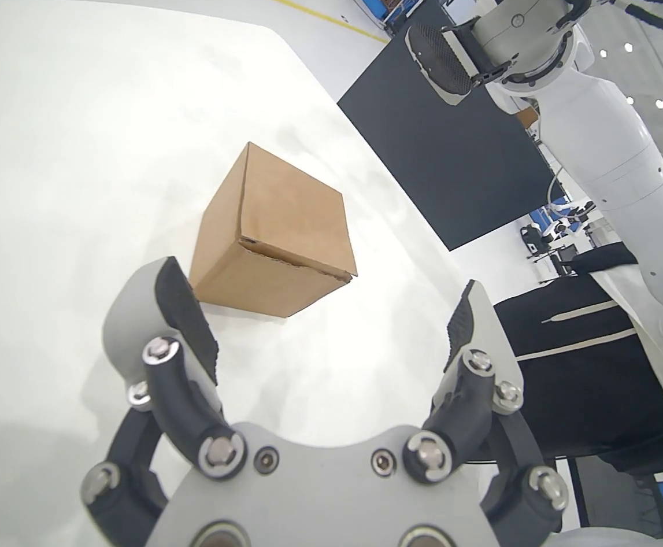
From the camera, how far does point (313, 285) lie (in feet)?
0.612

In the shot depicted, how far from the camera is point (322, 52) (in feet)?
8.170

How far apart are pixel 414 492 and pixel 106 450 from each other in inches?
6.29

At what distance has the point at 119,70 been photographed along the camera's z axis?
0.223 meters

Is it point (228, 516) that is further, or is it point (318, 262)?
point (318, 262)

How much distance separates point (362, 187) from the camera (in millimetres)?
423

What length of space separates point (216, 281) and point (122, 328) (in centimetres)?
9.4

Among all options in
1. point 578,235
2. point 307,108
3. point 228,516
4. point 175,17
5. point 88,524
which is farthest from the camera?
point 578,235

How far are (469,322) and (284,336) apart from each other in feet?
0.531

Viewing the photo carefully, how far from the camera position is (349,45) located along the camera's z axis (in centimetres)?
313.3

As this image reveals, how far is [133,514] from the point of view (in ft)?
0.191

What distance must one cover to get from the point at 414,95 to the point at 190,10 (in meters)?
1.485

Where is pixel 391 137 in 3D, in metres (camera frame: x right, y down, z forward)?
(0.221, -0.497, 1.000)

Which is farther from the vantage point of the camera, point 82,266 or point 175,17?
point 175,17

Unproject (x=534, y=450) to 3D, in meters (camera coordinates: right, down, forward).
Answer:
(0.055, 0.048, 0.072)

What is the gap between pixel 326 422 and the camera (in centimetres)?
22.1

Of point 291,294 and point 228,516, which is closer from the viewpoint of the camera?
point 228,516

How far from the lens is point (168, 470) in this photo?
0.145 meters

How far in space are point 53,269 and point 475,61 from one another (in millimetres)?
315

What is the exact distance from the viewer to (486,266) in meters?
3.140

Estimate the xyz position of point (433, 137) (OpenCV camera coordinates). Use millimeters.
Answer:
(352, -469, 942)

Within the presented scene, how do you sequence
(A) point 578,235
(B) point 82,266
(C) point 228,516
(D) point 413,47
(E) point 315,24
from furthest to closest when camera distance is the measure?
(A) point 578,235 > (E) point 315,24 > (D) point 413,47 > (B) point 82,266 > (C) point 228,516

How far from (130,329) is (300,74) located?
20.15 inches
